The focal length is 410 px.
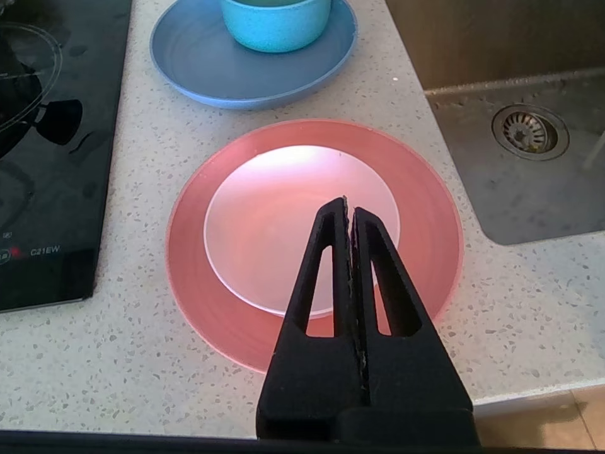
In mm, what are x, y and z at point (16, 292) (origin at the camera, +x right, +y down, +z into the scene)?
(-199, 45, 282)

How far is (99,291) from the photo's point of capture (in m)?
0.283

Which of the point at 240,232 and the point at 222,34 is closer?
the point at 240,232

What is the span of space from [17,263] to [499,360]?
1.093ft

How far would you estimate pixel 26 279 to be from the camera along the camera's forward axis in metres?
0.286

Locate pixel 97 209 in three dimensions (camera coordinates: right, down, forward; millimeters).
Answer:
(-157, -13, 313)

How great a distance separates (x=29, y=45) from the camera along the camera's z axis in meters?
0.421

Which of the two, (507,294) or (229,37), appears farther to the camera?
(229,37)

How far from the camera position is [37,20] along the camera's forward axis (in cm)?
44.2

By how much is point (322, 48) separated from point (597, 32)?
1.438 ft

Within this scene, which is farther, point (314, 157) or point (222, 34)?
point (222, 34)

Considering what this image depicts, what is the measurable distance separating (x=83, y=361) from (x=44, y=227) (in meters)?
0.112

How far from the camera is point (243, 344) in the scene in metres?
0.238

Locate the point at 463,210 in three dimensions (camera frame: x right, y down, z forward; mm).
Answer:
(117, -12, 296)

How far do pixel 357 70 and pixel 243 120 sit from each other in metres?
0.118

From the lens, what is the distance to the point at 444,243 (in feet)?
0.844

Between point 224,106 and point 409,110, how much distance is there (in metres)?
0.155

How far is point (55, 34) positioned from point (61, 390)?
368mm

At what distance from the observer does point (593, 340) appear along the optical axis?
0.811 feet

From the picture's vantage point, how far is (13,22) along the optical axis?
0.442m

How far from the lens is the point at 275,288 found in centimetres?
24.5
